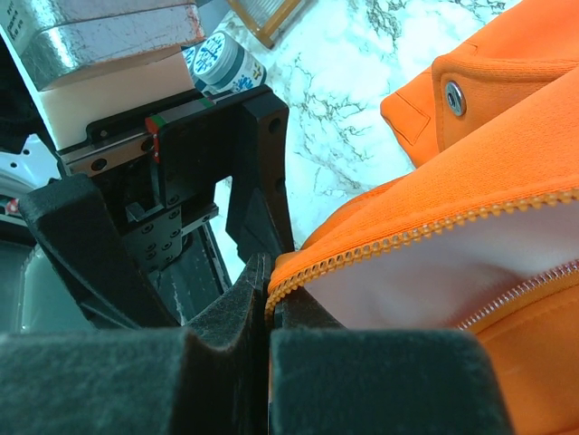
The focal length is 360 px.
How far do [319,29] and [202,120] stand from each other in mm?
347

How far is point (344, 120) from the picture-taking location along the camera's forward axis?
35.6cm

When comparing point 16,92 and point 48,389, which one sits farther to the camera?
point 16,92

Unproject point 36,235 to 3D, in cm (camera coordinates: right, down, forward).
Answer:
(-7.9, 0.5, 10.8)

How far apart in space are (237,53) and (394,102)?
24.5cm

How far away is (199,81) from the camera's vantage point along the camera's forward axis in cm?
46.7

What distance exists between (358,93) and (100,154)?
0.284 metres

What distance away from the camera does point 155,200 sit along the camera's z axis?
173 mm

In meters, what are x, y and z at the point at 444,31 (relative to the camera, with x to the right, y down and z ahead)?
(0.136, -0.169, 0.313)

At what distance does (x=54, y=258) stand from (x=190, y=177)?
6.3 centimetres

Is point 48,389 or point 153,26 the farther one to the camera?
point 153,26

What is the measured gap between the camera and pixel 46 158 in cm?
38.3

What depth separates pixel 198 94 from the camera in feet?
0.495

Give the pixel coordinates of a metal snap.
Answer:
(455, 97)

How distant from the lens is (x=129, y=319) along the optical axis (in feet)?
0.457

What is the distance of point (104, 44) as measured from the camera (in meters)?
0.092

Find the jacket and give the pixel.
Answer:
[488, 118]

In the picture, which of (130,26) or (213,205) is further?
(213,205)

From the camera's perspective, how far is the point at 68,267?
119 millimetres
